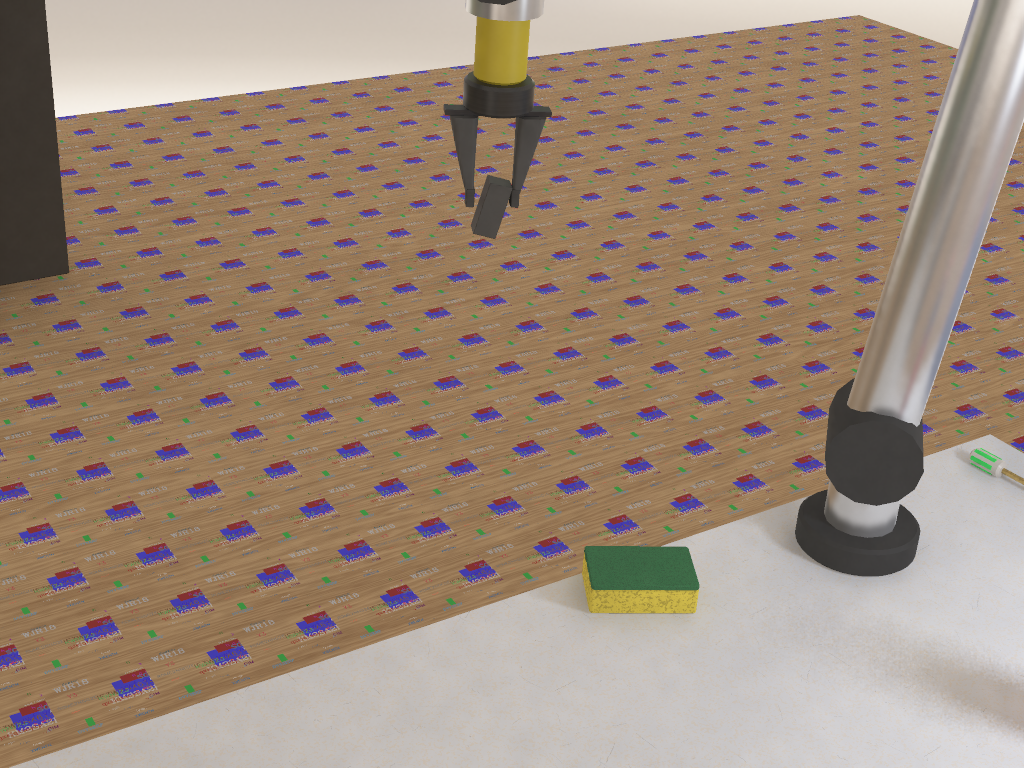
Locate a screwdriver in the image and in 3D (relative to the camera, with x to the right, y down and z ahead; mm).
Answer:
(991, 464), at (587, 98, 1852)

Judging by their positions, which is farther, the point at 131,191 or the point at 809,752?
the point at 131,191

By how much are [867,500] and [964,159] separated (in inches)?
15.08

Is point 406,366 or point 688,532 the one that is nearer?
point 688,532

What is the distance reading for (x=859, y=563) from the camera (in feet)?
5.389

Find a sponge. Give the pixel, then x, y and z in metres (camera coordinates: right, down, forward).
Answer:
(640,579), at (0.133, 0.202, 1.563)

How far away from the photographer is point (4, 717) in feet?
8.693

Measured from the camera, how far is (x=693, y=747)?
1.395 metres

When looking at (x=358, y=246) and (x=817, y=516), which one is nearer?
(x=817, y=516)

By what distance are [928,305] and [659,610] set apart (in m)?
0.414

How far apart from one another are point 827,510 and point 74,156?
13.148ft

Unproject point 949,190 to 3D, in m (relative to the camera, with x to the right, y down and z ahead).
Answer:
(0.424, -0.188, 1.467)

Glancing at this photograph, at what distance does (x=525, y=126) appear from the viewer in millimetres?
1570

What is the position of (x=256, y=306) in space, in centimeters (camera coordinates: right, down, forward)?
(-70.4, -21.4, 417.1)

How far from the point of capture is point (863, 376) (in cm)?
159.5

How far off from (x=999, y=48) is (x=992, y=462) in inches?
24.62

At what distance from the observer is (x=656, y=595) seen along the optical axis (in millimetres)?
1560

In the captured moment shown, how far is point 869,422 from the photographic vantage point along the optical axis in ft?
5.175

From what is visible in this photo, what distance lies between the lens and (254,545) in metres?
3.155
